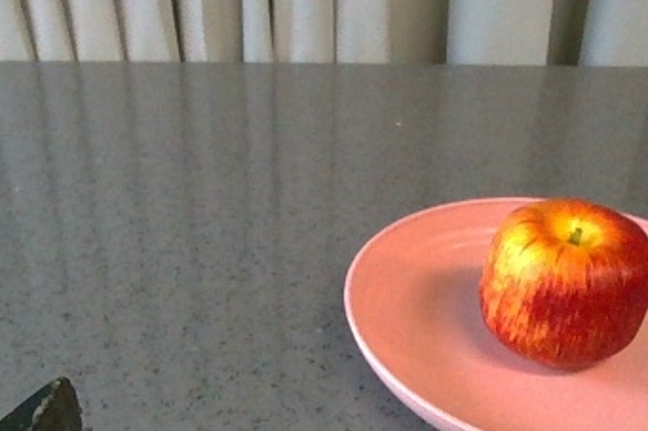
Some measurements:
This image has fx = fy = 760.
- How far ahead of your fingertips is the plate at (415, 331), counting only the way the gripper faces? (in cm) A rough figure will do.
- 20 centimetres more.
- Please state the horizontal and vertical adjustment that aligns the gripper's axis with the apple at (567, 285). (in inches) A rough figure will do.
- Go 3 inches right and 4 inches down.
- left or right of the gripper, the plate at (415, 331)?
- Going by the photo, right.
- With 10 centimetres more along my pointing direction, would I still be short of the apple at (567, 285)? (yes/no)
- Yes.
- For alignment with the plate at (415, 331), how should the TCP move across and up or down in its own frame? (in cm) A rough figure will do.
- Move 4 centimetres right and 15 centimetres down.
